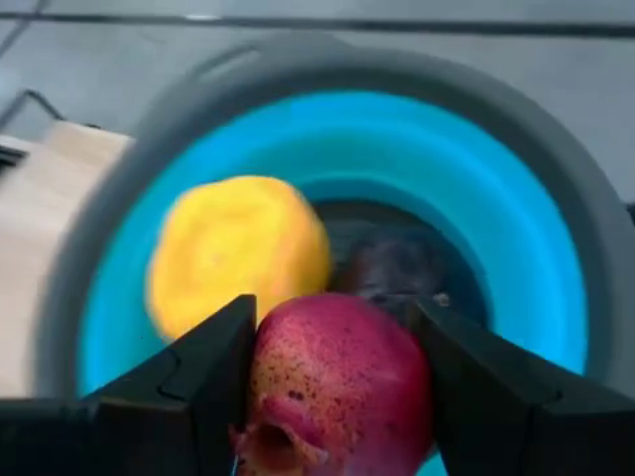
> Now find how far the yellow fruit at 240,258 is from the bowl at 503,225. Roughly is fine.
~10 cm
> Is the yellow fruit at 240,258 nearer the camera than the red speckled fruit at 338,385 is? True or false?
False
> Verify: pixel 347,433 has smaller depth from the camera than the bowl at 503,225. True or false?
True
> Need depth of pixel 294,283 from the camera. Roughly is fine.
~15 cm
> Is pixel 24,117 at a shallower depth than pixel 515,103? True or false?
False
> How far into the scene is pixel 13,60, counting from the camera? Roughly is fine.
~229 cm
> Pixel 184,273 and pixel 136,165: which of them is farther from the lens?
Pixel 136,165
